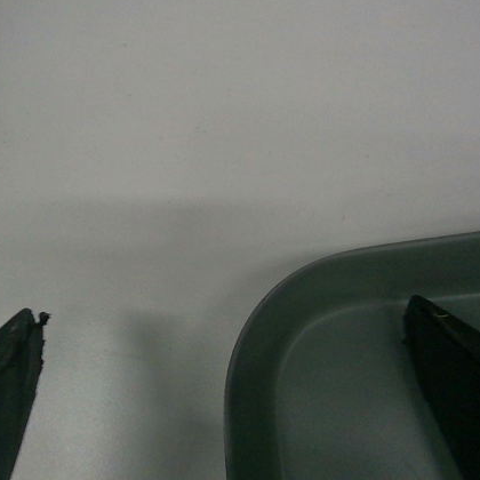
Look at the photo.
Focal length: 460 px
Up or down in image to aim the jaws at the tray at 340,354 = down
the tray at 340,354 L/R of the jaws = right
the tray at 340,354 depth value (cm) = 10.5
